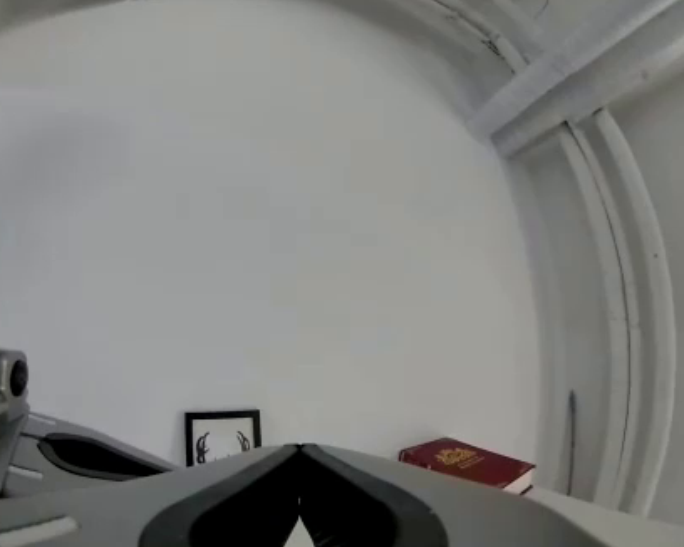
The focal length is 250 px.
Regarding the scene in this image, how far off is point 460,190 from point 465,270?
1.054ft

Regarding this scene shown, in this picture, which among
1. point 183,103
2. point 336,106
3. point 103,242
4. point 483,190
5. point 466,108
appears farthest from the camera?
point 466,108

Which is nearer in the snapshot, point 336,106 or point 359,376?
point 359,376

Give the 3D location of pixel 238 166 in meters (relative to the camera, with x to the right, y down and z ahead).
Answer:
(-0.247, -0.272, 0.587)

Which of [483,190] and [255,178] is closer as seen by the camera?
[255,178]

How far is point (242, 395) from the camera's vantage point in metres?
0.45

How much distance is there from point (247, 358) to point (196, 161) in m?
0.49

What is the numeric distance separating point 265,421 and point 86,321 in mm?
444

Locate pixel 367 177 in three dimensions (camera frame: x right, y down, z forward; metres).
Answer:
(0.079, -0.283, 0.744)

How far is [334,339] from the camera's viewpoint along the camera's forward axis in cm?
56.8

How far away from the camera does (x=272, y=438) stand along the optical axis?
0.45 metres

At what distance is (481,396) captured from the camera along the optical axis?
726mm

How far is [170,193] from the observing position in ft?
1.64

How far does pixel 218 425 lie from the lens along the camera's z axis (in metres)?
0.40

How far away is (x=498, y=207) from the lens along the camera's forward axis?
40.61 inches

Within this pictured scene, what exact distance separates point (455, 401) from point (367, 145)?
824 millimetres

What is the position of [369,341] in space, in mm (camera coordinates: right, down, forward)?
(70, 164, 604)

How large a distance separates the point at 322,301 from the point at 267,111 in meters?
0.57

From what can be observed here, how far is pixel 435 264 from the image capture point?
2.507 feet

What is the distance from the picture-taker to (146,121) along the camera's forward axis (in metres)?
0.52

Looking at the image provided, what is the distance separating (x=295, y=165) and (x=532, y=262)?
108.8 cm

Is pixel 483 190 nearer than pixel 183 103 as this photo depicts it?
No

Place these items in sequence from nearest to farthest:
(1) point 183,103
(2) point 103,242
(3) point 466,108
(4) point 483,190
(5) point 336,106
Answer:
(2) point 103,242
(1) point 183,103
(5) point 336,106
(4) point 483,190
(3) point 466,108
